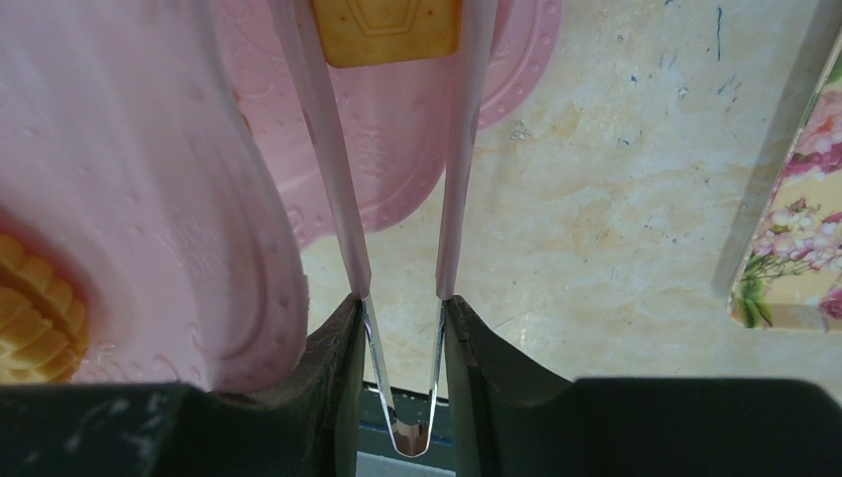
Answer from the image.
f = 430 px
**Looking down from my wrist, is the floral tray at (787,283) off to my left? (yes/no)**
no

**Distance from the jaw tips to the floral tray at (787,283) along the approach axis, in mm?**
72 mm

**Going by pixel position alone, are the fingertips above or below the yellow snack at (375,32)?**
below

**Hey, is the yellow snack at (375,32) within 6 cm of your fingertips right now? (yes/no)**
no

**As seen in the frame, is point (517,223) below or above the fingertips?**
above

